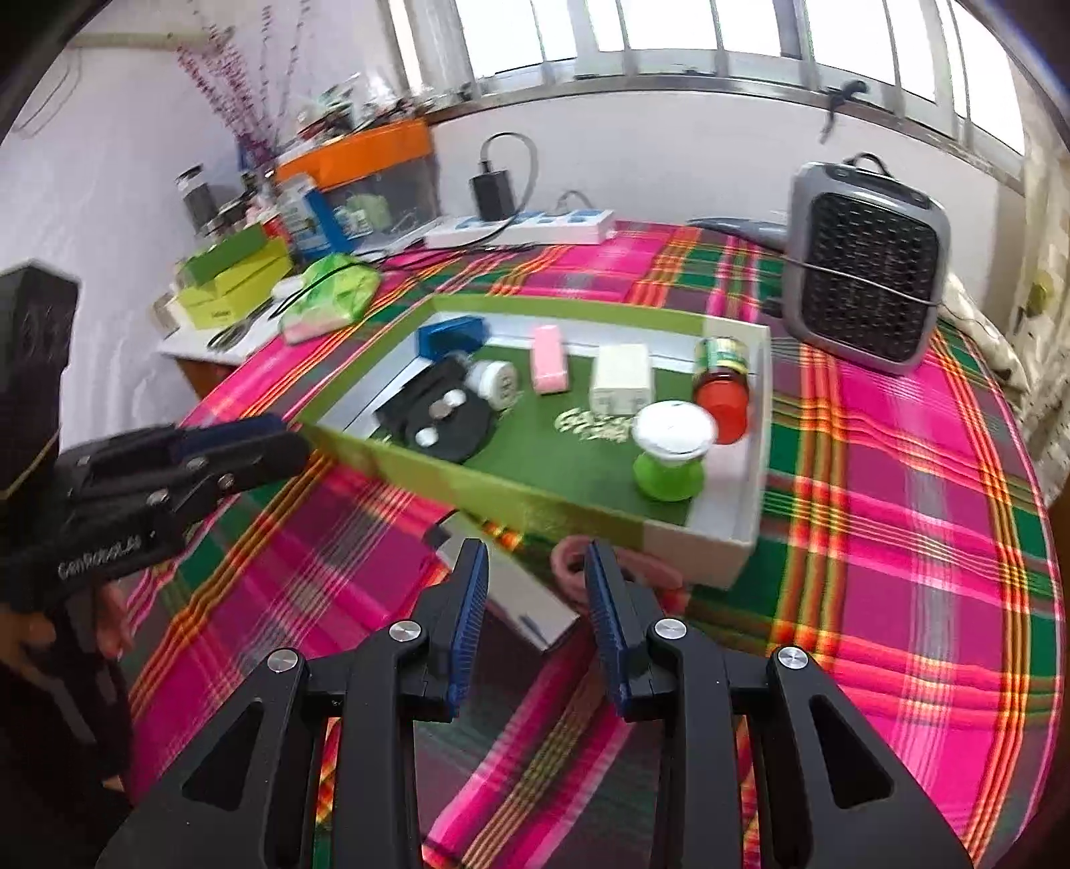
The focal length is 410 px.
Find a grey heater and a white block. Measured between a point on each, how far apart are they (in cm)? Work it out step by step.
Grey heater: at (860, 261), depth ≈ 17.0 cm
White block: at (622, 378), depth ≈ 20.9 cm
Offset in the image plane ≈ 17.1 cm
Depth offset = 20.9 - 17.0 = 3.9 cm
Total distance = sqrt(offset in the image plane^2 + depth offset^2) = sqrt(17.1^2 + 3.9^2) = 17.5 cm
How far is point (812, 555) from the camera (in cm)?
14.1
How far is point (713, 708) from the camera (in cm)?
5.5
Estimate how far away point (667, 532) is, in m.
0.13
